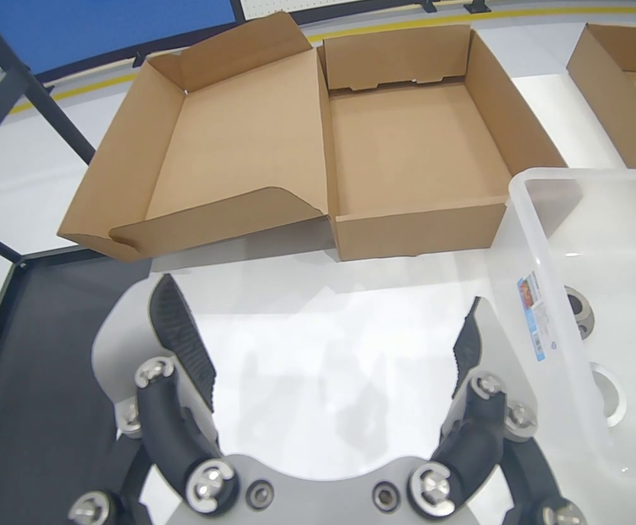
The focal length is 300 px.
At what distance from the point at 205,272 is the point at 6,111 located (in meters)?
0.279

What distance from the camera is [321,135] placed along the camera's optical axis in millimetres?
303

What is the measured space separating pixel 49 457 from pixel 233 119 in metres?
0.536

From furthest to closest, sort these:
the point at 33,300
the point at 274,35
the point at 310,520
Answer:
the point at 33,300 → the point at 274,35 → the point at 310,520

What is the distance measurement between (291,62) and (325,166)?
0.654 feet

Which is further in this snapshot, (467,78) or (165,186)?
(467,78)

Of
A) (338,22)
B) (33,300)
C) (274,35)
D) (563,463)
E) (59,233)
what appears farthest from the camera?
(338,22)

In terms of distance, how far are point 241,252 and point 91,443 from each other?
36.8 centimetres

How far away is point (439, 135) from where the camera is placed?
0.382m

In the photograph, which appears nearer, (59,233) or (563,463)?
(563,463)

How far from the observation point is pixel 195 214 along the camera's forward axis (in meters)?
0.234

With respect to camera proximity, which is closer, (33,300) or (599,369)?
(599,369)

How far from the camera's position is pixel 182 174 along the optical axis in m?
0.326

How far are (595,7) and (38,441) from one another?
96.50 inches

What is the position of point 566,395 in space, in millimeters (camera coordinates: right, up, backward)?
(141, -75, -163)

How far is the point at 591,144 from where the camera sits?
365 millimetres

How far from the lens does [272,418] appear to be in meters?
0.233

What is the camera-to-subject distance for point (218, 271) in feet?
1.015

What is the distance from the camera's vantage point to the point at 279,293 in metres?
0.291

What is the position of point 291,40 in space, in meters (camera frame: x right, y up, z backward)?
(-0.034, 0.277, -0.388)

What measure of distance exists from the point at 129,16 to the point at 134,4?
0.183ft

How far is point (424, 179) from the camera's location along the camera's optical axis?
0.347m

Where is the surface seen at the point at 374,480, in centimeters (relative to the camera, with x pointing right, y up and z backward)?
(1.2, -4.5, -5.9)
